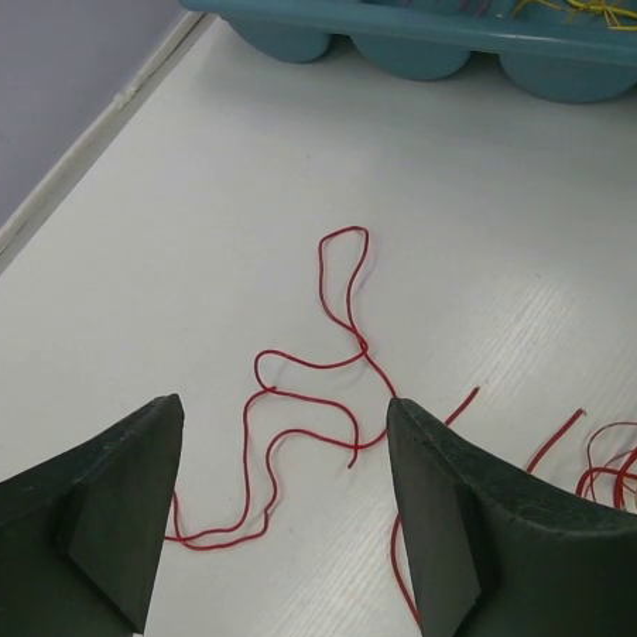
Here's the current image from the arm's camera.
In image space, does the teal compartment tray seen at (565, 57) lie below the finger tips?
no
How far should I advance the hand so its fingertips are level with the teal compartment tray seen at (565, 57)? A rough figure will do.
about 28 cm
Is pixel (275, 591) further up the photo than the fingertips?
no
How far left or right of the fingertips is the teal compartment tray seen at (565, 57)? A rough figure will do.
17 cm right
